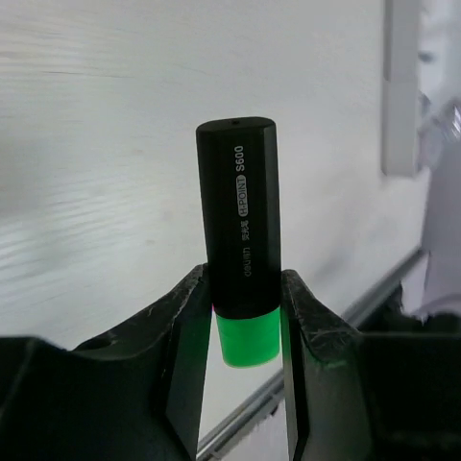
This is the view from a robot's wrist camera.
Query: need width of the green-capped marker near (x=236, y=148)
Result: I'd estimate 26 mm.
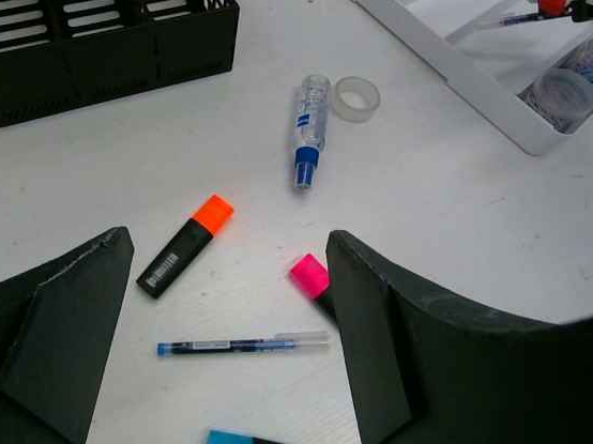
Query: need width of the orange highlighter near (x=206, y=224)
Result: I'd estimate 25 mm.
